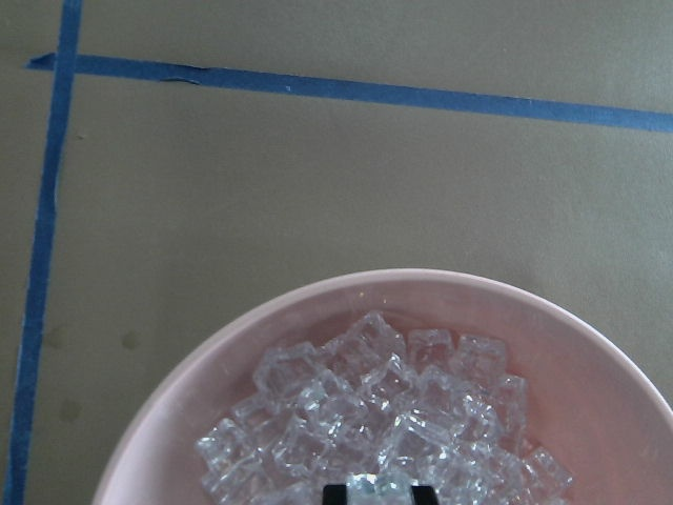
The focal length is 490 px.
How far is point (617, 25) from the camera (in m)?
0.27
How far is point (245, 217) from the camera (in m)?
0.25
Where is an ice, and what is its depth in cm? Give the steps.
Position in the image: (431, 346)
Edges: (408, 350), (453, 350)
Size in the image = 453 - 408 = 45 px
Real size ≈ 2.0 cm
Distance from the camera = focal length * real size / size in the image = 490 * 2.0 / 45 = 21.8 cm
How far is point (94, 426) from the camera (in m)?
0.24
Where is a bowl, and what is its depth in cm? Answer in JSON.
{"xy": [602, 418], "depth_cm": 18.3}
